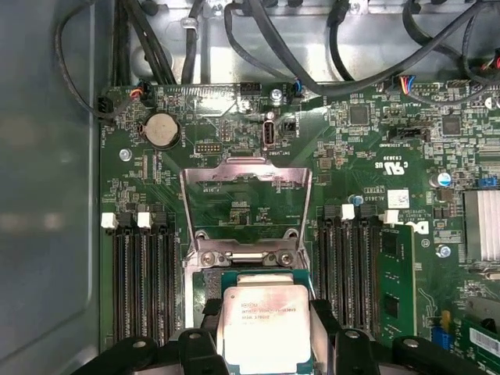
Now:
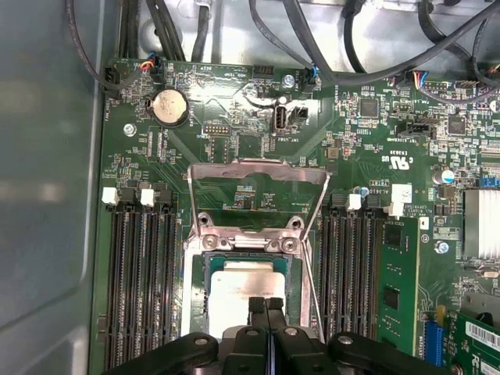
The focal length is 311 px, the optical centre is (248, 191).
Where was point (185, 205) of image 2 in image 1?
[182, 224]
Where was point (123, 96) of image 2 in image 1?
[117, 123]
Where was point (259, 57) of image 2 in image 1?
[247, 73]
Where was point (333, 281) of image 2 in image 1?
[333, 291]
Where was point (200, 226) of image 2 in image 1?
[197, 242]
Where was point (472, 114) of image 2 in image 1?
[466, 113]
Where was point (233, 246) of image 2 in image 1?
[231, 261]
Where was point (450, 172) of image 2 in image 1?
[446, 174]
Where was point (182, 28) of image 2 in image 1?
[171, 51]
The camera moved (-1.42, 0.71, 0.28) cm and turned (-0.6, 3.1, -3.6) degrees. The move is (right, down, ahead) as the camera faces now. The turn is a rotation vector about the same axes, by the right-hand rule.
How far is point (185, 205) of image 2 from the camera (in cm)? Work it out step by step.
Match in image 1: (182, 224)
Lens distortion: small
Corrected for the turn = (182, 224) rotated by (0.6, -3.1, 3.6) degrees = (162, 216)
Disparity in x = 162 - 185 = -23 px
Pixels from centre = 162 - 248 = -86 px
Depth = (focal length × move right - pixels from centre × move ahead) / disparity = (311 × (-1.42) - (-86) × 0.28) / (-23) = (-441.62 - (-24.08)) / (-23) = -417.54 / (-23) = 18.2 cm
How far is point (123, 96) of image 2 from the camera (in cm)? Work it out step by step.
Match in image 1: (117, 123)
Lens distortion: small
Corrected for the turn = (117, 123) rotated by (0.6, -3.1, 3.6) degrees = (101, 109)
Disparity in x = 101 - 123 = -22 px
Pixels from centre = 101 - 248 = -147 px
Depth = (focal length × move right - pixels from centre × move ahead) / disparity = (311 × (-1.42) - (-147) × 0.28) / (-22) = (-441.62 - (-41.16)) / (-22) = -400.46 / (-22) = 18.2 cm
